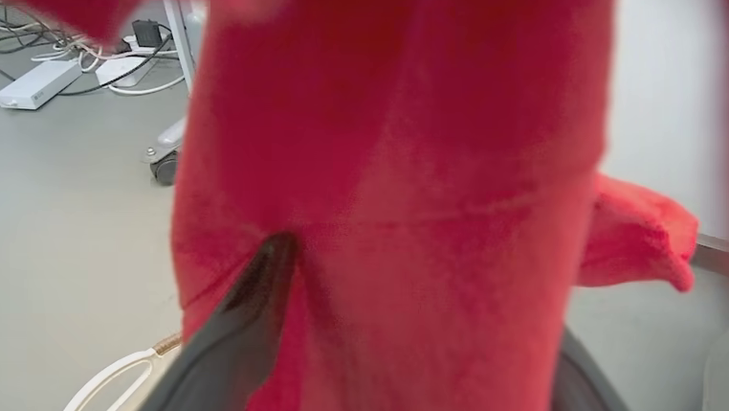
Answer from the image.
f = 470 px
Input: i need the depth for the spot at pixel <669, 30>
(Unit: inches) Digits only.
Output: 20.2
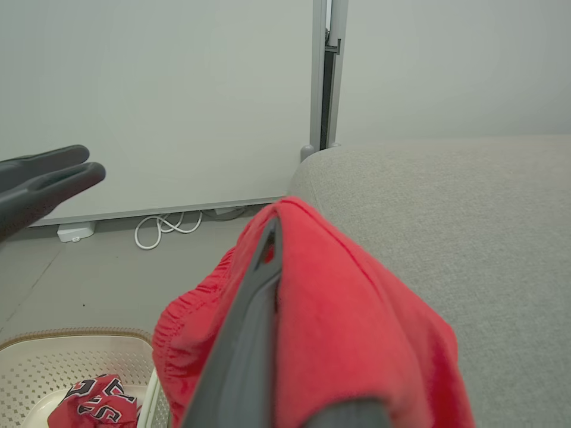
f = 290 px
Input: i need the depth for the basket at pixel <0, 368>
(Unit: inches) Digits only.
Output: 16.8
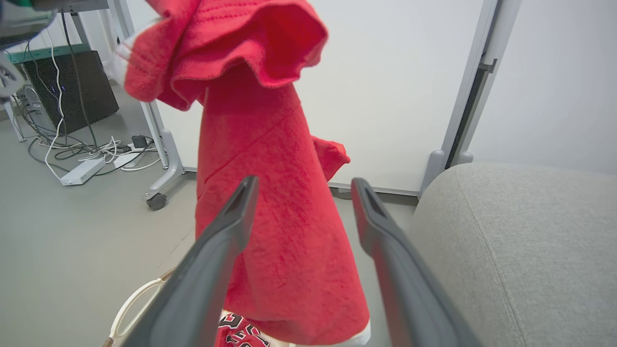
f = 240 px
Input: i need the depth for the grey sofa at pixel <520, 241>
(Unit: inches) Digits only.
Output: 10.6
